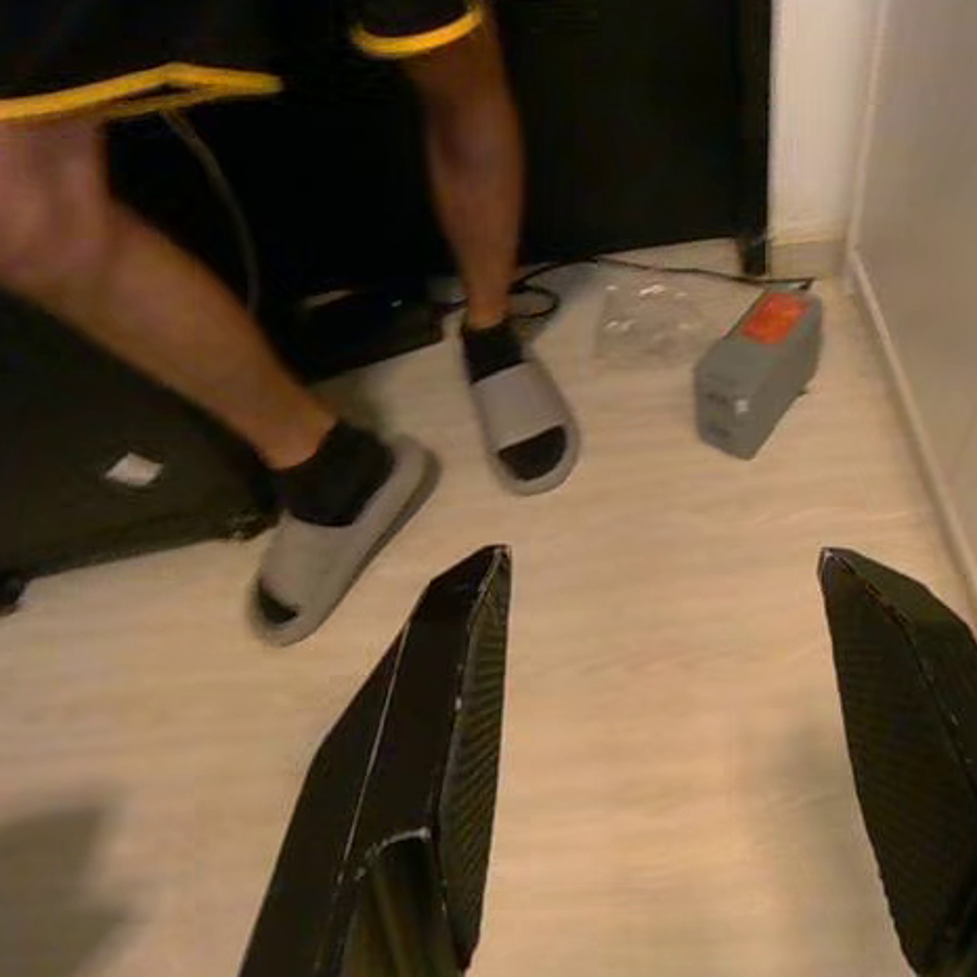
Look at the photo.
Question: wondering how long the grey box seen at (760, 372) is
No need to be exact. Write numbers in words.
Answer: twenty centimetres

